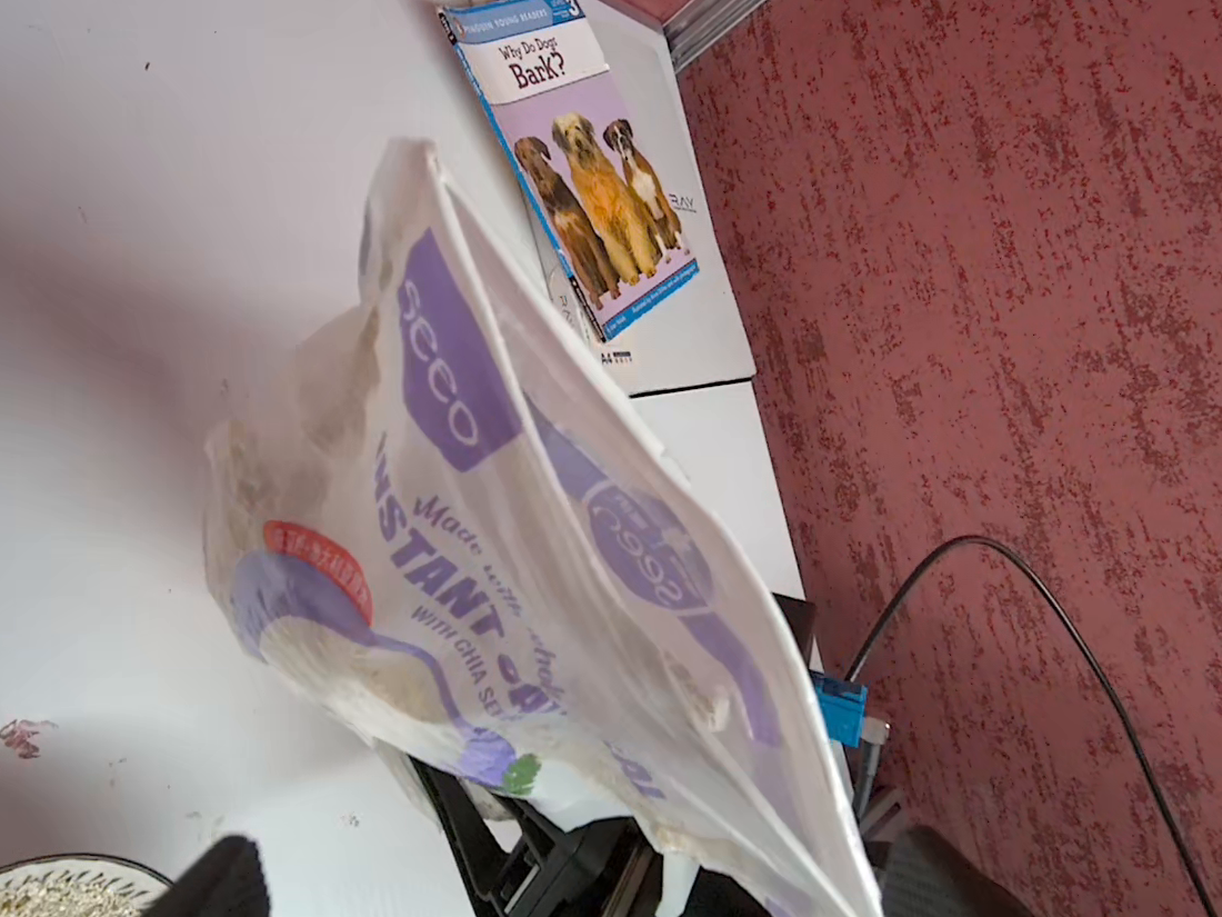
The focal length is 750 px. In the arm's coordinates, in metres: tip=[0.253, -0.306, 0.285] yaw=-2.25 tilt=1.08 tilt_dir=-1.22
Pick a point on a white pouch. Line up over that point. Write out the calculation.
White pouch: pixel (469, 560)
Where the gripper would land: (72, 804)
Error right in the image ≈ 0.001 m
Error up in the image ≈ 0.043 m
Image right, in the arm's axes = (cos(yaw), sin(yaw)) = (cos(-2.25), sin(-2.25)) = (-0.628, -0.778)
Image up, in the arm's axes = (-sin(yaw), cos(yaw)) = (0.778, -0.628)
Move = error right × image right + error up × image up = 0.001 × (-0.628, -0.778) + 0.043 × (0.778, -0.628) = (0.033, -0.028) m
New position = tip + move = (0.253, -0.306) + (0.033, -0.028) = (0.286, -0.334) m
Length of the move = √(0.033² + (-0.028)²) = 0.043 m
Lined up to begin with (within 0.02 m)? 0.043 ≥ 0.02, so no
